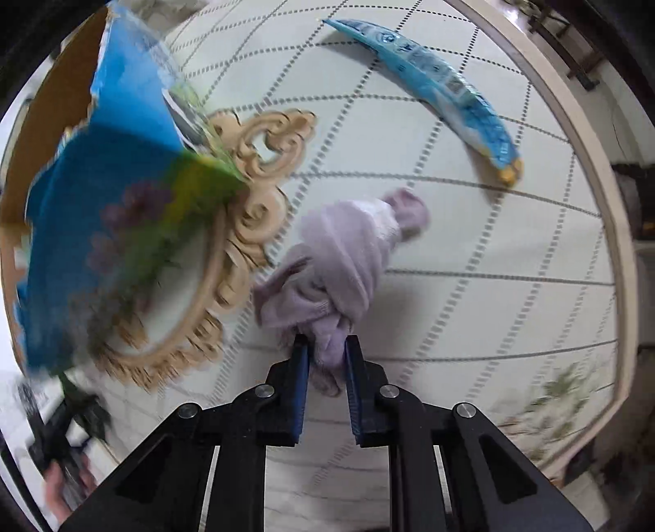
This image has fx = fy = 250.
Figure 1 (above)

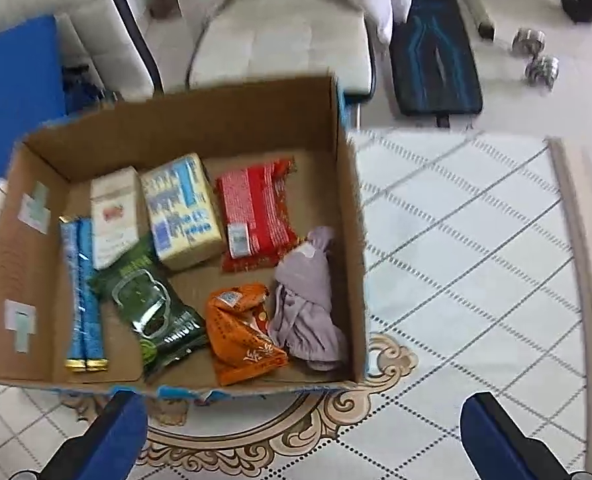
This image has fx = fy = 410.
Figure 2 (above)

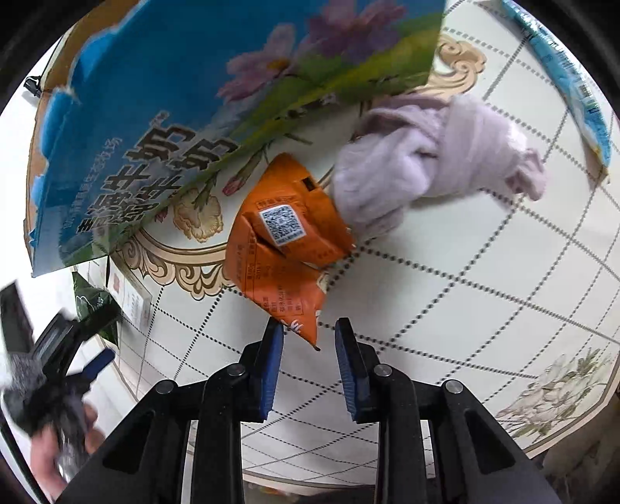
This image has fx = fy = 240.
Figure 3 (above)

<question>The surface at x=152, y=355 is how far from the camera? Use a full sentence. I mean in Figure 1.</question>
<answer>The distance from the camera to the surface at x=152, y=355 is 0.179 metres.</answer>
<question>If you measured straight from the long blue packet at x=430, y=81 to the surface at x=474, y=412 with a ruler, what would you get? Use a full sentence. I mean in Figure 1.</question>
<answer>A straight line from the long blue packet at x=430, y=81 to the surface at x=474, y=412 would be 0.176 metres long.</answer>
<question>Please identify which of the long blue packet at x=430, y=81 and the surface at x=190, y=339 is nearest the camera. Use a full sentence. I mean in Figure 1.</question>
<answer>Between the surface at x=190, y=339 and the long blue packet at x=430, y=81, the nearer to the camera turns out to be the long blue packet at x=430, y=81.</answer>
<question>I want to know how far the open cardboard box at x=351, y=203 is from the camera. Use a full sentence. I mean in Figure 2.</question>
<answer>From where the picture was taken, the open cardboard box at x=351, y=203 is about 0.293 metres away.</answer>
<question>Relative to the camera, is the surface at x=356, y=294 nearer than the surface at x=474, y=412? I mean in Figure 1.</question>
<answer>Nope.</answer>
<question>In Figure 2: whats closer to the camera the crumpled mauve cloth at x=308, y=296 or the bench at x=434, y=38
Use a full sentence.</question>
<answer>When the crumpled mauve cloth at x=308, y=296 and the bench at x=434, y=38 are compared by distance to the camera, the closer is the crumpled mauve cloth.</answer>
